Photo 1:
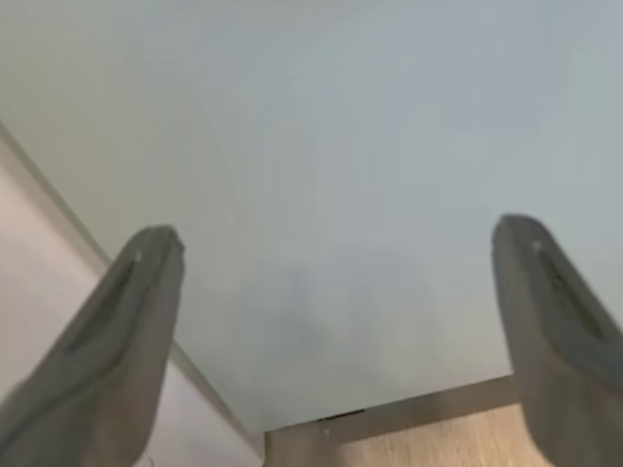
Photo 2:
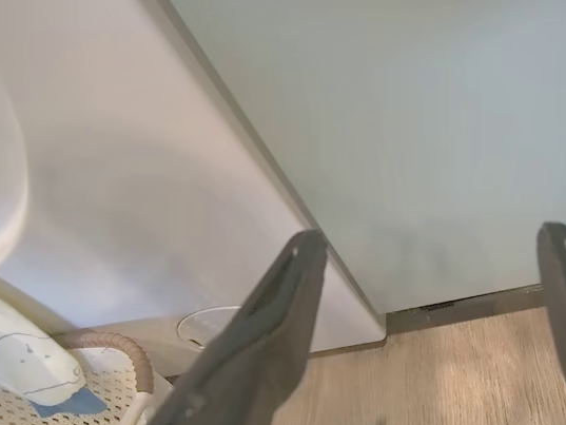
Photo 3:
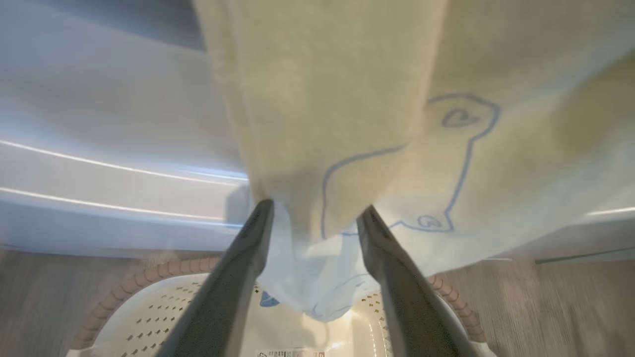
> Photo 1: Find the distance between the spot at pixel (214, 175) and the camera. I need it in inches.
11.1 in
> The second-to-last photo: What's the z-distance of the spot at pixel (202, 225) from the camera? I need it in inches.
14.0 in
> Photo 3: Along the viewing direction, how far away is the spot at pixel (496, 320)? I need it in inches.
13.5 in
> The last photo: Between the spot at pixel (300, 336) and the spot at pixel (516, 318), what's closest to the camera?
the spot at pixel (300, 336)
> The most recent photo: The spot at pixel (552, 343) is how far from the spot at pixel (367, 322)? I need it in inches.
13.5 in
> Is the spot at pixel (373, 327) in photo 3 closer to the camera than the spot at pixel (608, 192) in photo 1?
yes
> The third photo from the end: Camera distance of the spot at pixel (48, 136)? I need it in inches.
10.2 in
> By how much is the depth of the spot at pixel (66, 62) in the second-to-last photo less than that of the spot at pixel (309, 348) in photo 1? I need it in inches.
4.7 in
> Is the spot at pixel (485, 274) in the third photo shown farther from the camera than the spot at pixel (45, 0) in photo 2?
yes
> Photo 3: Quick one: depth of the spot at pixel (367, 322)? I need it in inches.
10.2 in
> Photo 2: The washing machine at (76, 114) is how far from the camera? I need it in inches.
11.4 in
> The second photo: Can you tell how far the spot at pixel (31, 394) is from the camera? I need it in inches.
20.5 in
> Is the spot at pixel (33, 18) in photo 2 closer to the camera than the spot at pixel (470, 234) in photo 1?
yes
